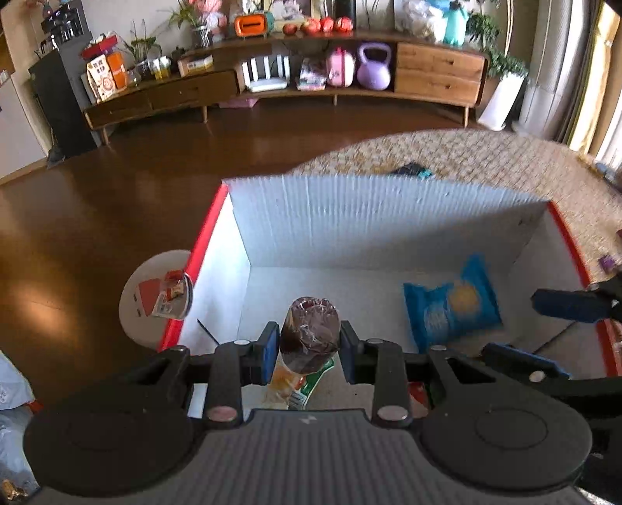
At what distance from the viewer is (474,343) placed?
0.222m

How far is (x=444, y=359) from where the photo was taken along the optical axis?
0.271 ft

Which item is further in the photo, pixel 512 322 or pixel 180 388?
pixel 512 322

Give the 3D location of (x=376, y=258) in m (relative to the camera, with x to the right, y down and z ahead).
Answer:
(0.063, 0.000, 0.267)

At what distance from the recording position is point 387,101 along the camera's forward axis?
1.589 m

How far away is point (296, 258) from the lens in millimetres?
279

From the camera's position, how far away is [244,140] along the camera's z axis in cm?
142.4

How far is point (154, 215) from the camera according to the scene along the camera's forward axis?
114.7 cm

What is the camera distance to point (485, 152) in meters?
0.412

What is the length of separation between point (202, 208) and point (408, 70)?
1241 mm

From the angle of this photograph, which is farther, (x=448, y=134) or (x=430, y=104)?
(x=430, y=104)

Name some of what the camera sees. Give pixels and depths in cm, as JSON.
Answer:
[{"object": "small white round stool", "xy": [144, 329], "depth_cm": 59.4}, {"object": "red cardboard box", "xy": [389, 218], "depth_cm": 22.9}, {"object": "dark brown wrapped snack", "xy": [309, 336], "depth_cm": 13.4}]

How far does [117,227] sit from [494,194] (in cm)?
139.1

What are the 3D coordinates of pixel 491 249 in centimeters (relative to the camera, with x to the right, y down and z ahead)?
(17.6, -1.0, 23.9)

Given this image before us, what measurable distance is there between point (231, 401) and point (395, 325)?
206 millimetres

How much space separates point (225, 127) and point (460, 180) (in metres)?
1.503

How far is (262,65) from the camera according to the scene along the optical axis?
141.2 cm

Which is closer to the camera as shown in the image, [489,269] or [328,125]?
[489,269]
